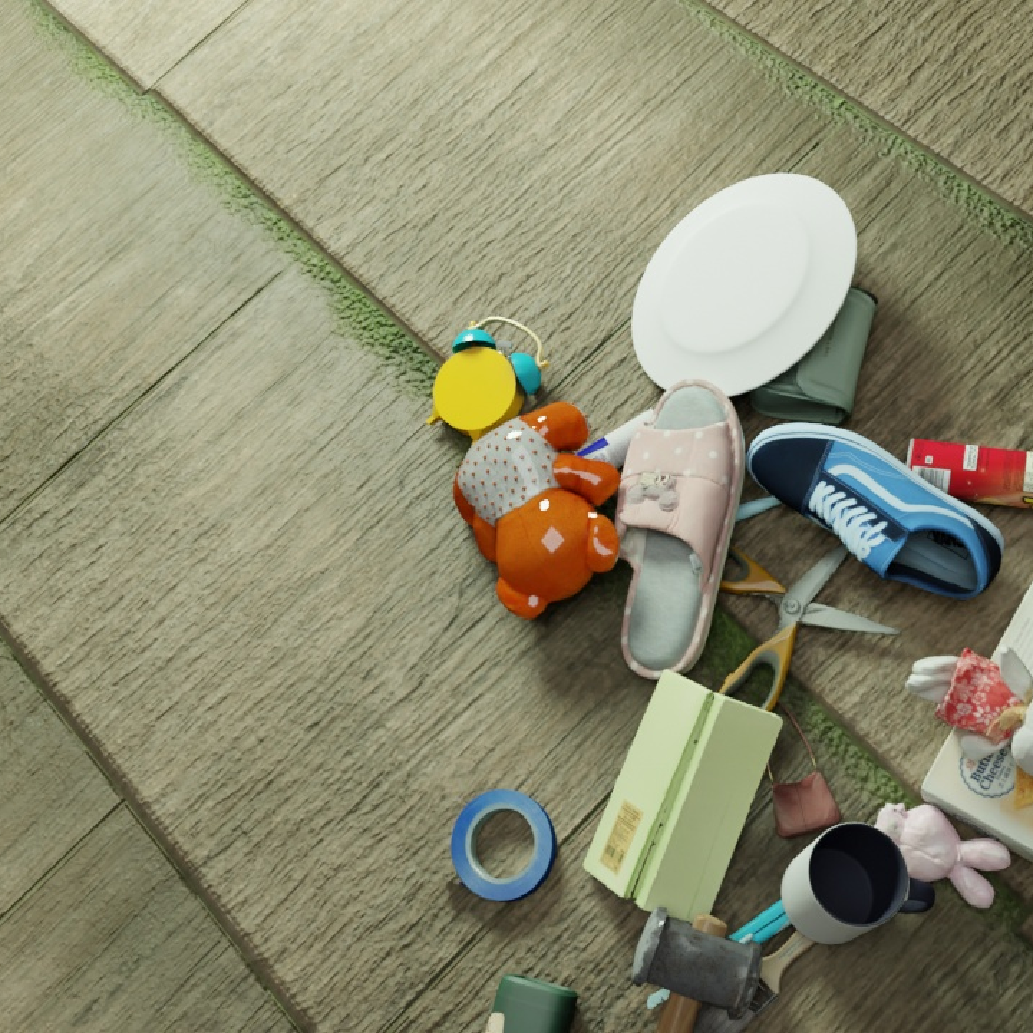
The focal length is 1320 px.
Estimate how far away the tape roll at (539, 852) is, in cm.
113.9
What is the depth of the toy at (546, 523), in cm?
119.4
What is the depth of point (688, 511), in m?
1.14
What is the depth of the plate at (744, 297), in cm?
123.3
